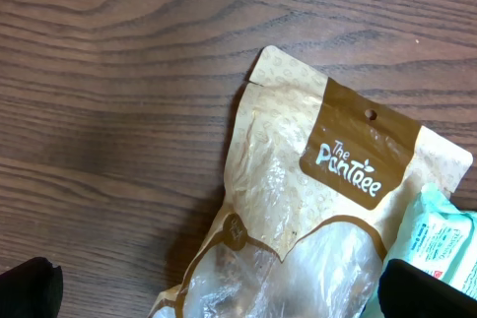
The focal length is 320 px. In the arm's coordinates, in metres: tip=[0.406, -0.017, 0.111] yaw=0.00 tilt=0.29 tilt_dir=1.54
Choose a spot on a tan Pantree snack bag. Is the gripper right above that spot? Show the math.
Tan Pantree snack bag: at (333, 159)
Where the gripper would land: (206, 186)
Gap right in the image ≈ 0.072 m
Gap up in the image ≈ 0.023 m
Image right, in the arm's axes = (cos(yaw), sin(yaw)) = (cos(0.00), sin(0.00)) = (1.000, 0.000)
Image up, in the arm's axes = (-sin(yaw), cos(yaw)) = (0.000, 1.000)
Move = gap right × image right + gap up × image up = 0.072 × (1.000, 0.000) + 0.023 × (0.000, 1.000) = (0.072, 0.023) m
Target = tip + move = (0.406, -0.017) + (0.072, 0.023) = (0.478, 0.006) m
Distance to move = √(0.072² + 0.023²) = 0.076 m
Lined up (within 0.02 m)? 0.076 ≥ 0.02, so no
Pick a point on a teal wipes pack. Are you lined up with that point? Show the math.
Teal wipes pack: at (460, 245)
Where the gripper would land: (206, 186)
Gap right in the image ≈ 0.146 m
Gap up in the image ≈ -0.025 m
Image right, in the arm's axes = (cos(yaw), sin(yaw)) = (cos(0.00), sin(0.00)) = (1.000, 0.000)
Image up, in the arm's axes = (-sin(yaw), cos(yaw)) = (0.000, 1.000)
Move = gap right × image right + gap up × image up = 0.146 × (1.000, 0.000) + (-0.025) × (0.000, 1.000) = (0.146, -0.025) m
Target = tip + move = (0.406, -0.017) + (0.146, -0.025) = (0.552, -0.042) m
Distance to move = √(0.146² + (-0.025)²) = 0.148 m
Lined up (within 0.02 m)? 0.148 ≥ 0.02, so no
